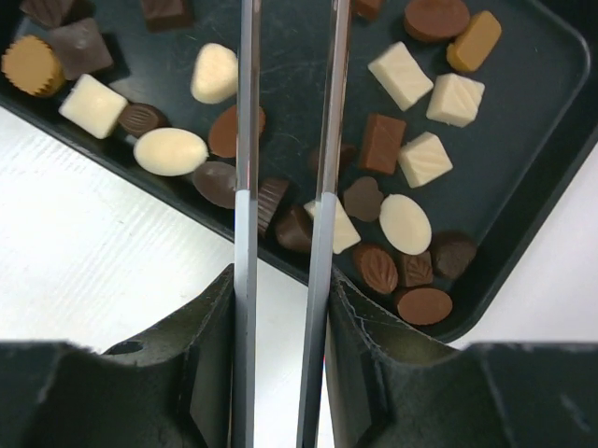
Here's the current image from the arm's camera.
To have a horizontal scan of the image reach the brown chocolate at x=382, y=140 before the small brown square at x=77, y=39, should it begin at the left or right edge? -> right
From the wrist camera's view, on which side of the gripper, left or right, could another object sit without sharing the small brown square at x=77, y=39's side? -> right
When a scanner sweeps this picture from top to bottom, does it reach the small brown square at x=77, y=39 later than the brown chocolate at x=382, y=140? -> no
